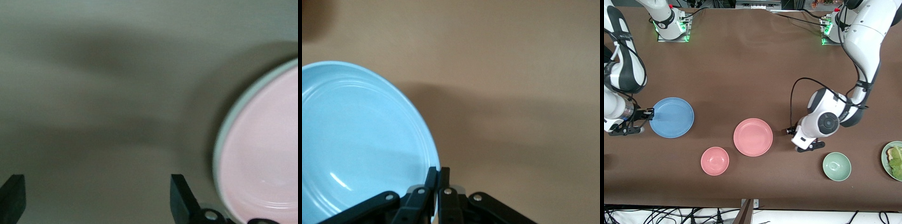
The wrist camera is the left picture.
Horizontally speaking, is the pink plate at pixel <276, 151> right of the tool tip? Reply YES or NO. YES
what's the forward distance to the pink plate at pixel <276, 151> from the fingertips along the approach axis Around 3.4 in
